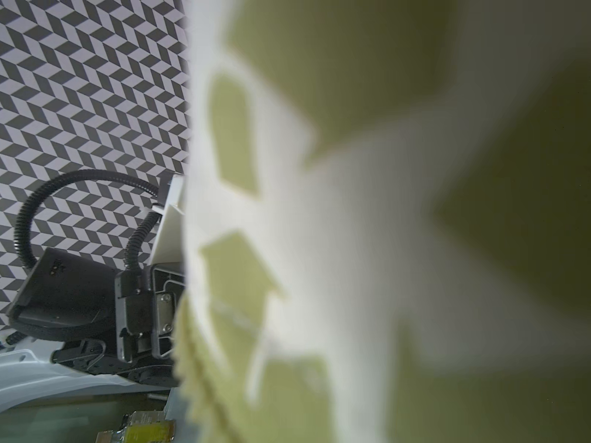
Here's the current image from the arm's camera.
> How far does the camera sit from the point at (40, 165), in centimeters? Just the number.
49.0
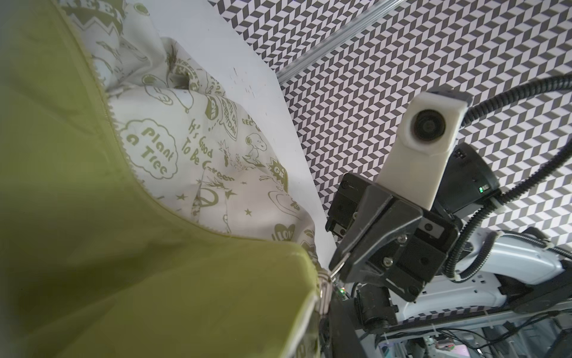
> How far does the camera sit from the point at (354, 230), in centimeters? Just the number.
12.6
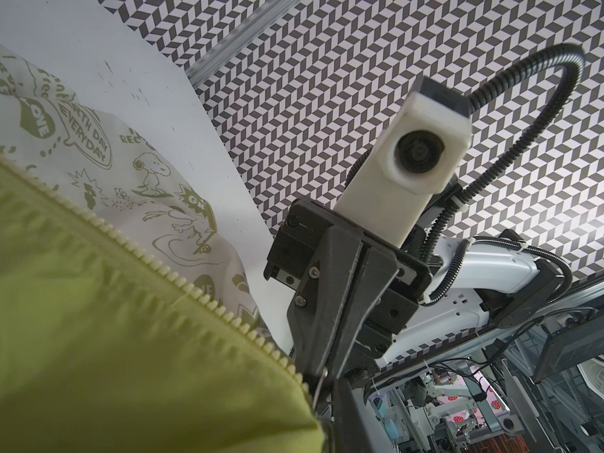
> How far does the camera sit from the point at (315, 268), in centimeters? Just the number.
13.7
